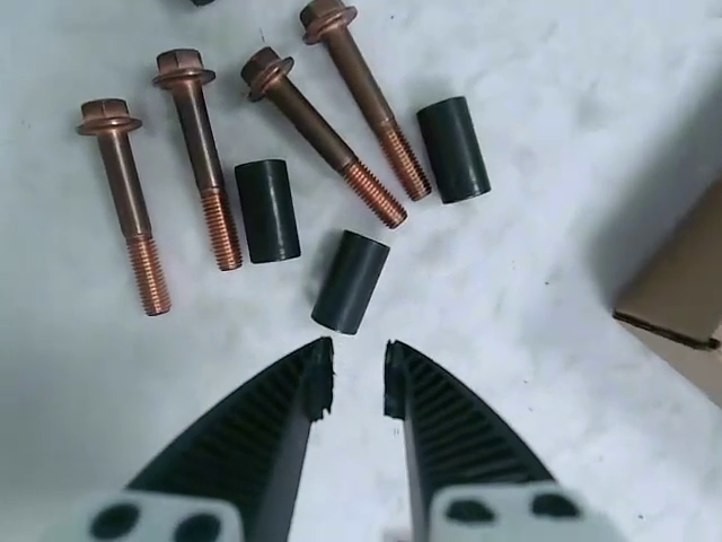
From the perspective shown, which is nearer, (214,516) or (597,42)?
(214,516)

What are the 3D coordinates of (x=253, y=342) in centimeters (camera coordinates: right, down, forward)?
(-3.7, 2.8, 18.4)

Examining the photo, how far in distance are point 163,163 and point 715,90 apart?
189 millimetres

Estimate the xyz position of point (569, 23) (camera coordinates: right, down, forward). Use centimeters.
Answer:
(7.1, -8.1, 17.2)

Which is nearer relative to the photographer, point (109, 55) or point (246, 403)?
point (246, 403)

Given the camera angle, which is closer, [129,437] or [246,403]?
[246,403]

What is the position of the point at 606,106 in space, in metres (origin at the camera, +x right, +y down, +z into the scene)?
(0.085, -0.053, 0.173)

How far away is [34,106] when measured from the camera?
175mm

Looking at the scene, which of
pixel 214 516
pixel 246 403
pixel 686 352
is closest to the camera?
pixel 214 516

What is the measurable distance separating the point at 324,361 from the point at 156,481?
0.05 meters

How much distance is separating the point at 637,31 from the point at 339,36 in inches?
3.94

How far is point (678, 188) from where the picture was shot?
0.572 feet

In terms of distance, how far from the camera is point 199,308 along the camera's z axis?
7.18 inches

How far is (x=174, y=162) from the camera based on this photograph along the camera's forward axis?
17.7 centimetres

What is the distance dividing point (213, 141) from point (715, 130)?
169 millimetres

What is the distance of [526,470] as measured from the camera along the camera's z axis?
0.278ft

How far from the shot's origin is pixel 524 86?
0.569 feet

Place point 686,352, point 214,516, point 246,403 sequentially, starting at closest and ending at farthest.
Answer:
point 214,516
point 246,403
point 686,352

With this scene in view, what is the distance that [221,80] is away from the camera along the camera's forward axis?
17.5 centimetres

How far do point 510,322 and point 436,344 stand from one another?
0.03 metres

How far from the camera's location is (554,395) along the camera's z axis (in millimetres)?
182

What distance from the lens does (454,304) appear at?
18.2cm

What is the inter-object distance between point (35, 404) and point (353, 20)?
175mm
